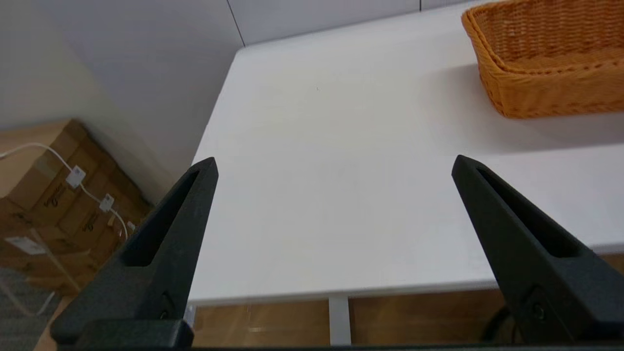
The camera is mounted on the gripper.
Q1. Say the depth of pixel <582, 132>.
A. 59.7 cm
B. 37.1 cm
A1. B.

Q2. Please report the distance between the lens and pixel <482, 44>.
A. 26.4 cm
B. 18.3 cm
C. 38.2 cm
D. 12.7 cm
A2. C.

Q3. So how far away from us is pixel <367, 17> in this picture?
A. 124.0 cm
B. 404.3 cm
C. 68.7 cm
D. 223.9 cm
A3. C.

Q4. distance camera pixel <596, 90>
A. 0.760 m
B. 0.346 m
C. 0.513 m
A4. B.

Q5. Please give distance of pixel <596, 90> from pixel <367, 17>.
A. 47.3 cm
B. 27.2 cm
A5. A.

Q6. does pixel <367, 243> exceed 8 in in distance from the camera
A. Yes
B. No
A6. A.

